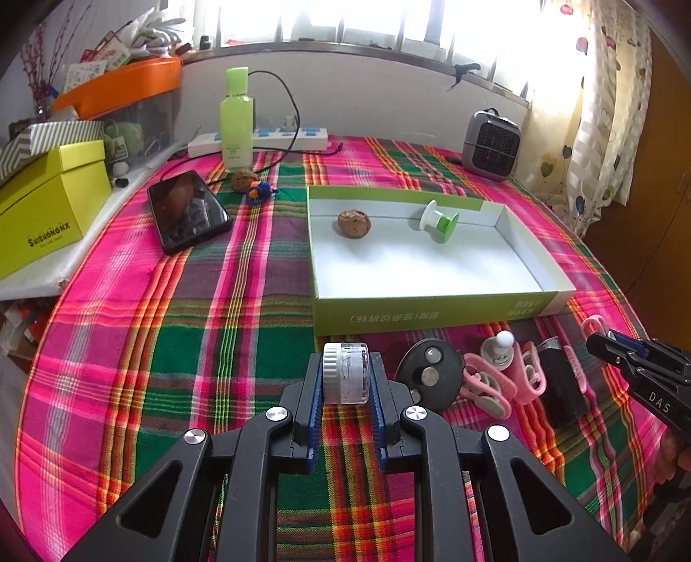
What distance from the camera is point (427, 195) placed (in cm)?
26.9

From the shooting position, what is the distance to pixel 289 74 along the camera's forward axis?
47.3 cm

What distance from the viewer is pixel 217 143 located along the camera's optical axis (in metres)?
0.39

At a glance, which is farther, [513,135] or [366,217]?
[513,135]

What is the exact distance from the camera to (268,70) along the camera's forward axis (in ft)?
1.49

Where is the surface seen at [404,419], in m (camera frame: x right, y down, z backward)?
(0.018, 0.042, -0.073)

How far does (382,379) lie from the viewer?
3.80 inches

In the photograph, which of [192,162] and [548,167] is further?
[548,167]

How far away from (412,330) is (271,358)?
0.317 ft

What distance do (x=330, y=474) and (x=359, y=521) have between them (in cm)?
3.1

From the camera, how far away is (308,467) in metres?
0.06

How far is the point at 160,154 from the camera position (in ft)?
1.40

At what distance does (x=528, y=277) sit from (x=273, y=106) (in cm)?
60.6

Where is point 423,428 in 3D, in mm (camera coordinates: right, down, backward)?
(23, 43, -68)

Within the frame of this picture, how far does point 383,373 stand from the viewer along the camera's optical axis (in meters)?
0.10

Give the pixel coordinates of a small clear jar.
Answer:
(347, 374)

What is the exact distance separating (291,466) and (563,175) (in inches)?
37.30
